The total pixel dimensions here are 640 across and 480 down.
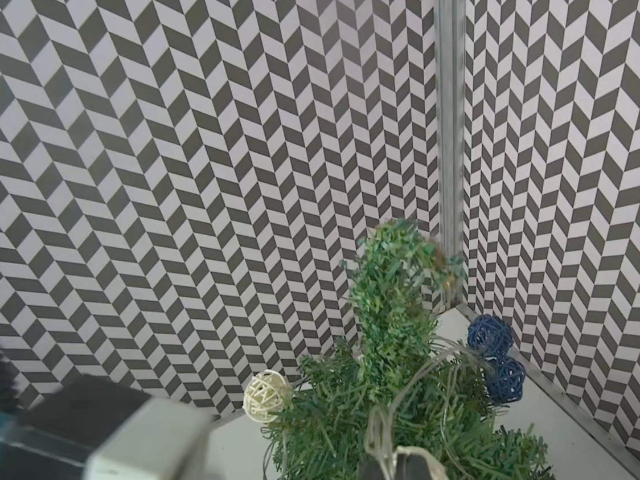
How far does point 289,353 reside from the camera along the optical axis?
26.52 inches

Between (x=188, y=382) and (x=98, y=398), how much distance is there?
1.765ft

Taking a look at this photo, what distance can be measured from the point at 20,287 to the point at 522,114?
0.636 metres

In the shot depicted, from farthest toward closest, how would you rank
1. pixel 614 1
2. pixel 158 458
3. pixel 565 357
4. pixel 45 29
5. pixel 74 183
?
pixel 565 357 → pixel 74 183 → pixel 45 29 → pixel 614 1 → pixel 158 458

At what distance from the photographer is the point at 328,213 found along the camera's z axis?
59.5 centimetres

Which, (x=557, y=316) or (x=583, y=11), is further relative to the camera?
(x=557, y=316)

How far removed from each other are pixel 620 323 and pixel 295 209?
43.5 centimetres

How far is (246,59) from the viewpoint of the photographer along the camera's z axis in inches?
18.45

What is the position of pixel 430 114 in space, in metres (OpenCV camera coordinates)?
(0.176, -0.182, 0.596)

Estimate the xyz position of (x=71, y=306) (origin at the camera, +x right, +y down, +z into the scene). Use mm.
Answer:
(-309, 79, 503)

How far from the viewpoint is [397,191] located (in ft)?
2.070

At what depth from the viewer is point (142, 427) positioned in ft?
0.383

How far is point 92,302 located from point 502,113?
58.3cm

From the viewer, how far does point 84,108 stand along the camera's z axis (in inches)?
16.91

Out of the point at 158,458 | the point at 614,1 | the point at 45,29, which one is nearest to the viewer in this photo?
the point at 158,458

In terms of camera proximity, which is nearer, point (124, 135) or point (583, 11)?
point (583, 11)

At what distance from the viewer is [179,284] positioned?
21.51 inches

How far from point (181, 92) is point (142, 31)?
2.50 inches

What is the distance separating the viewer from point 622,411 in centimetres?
45.6

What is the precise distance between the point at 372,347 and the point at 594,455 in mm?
496

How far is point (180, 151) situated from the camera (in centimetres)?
48.1

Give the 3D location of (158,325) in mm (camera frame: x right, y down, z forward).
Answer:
(-226, 114, 558)

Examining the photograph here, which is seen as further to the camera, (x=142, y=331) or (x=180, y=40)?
(x=142, y=331)
